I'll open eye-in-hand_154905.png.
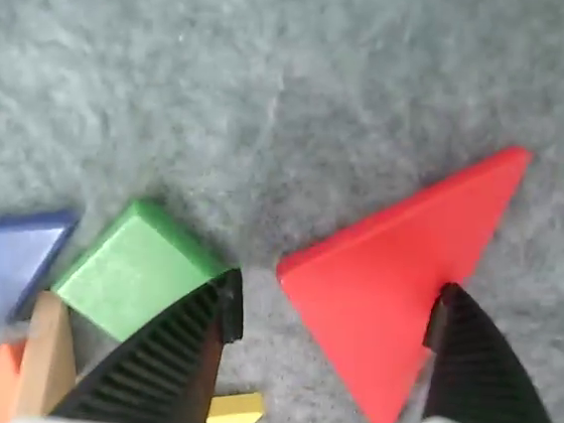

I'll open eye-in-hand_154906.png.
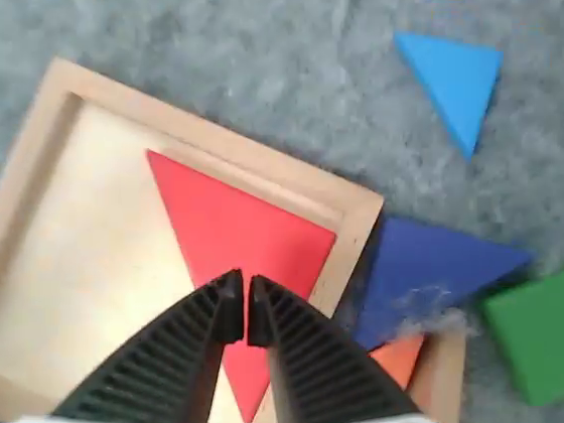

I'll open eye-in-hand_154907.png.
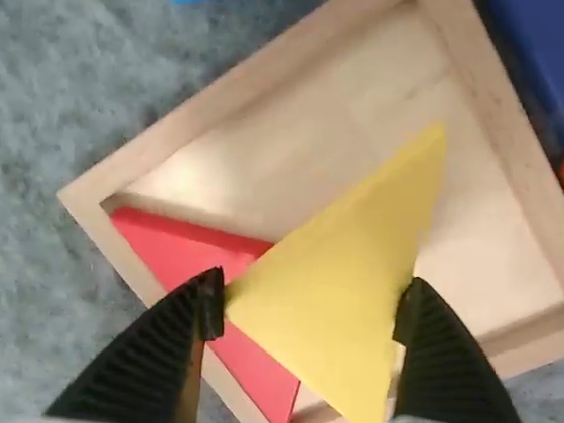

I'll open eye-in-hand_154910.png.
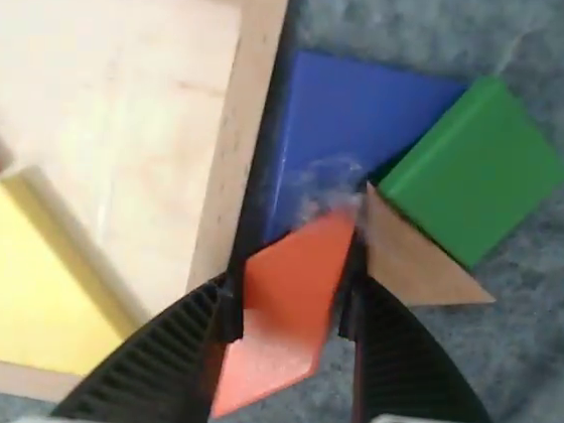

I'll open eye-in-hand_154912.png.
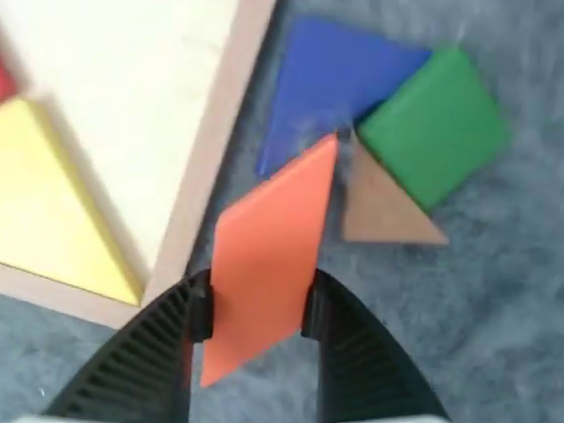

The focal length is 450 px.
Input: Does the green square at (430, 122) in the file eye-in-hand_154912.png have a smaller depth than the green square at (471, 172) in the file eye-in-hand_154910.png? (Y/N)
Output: N
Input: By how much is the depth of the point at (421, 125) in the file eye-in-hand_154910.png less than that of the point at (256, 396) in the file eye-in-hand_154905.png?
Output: 32 mm
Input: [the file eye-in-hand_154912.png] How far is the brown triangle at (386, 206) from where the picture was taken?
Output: Approx. 143 mm
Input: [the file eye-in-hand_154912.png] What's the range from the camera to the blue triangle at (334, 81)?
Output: Approx. 135 mm
